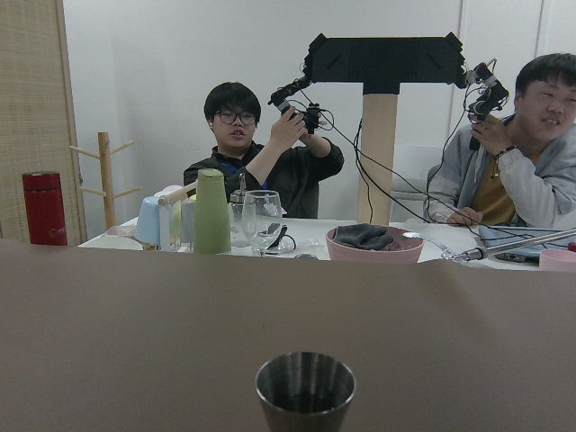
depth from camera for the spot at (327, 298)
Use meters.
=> 0.553 m
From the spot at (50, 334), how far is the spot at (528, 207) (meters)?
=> 1.287 m
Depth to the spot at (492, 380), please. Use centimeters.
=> 38.5 cm
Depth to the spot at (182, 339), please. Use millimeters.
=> 449 mm
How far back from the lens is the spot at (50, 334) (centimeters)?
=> 45.6 cm
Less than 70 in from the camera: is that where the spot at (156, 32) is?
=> no
